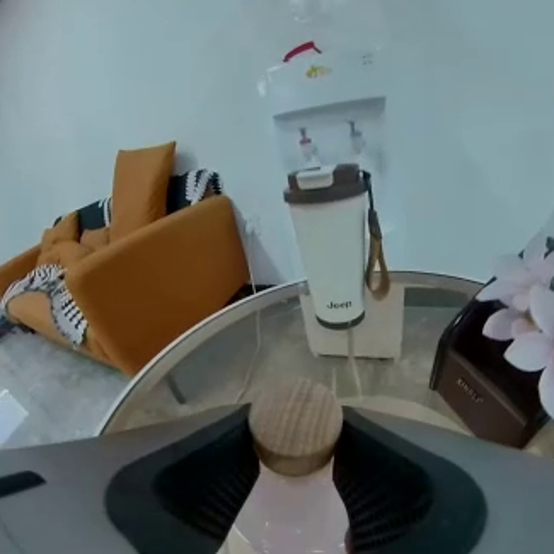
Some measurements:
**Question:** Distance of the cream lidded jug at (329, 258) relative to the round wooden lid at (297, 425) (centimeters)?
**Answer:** about 19.6 cm

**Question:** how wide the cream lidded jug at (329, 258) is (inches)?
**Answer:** about 2.9 in

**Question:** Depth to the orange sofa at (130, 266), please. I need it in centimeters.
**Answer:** about 61.3 cm

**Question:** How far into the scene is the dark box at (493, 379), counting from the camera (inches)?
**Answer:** about 5.9 in

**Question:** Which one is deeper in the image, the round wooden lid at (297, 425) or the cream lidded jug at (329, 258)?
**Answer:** the cream lidded jug

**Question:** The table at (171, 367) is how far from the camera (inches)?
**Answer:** about 12.9 in

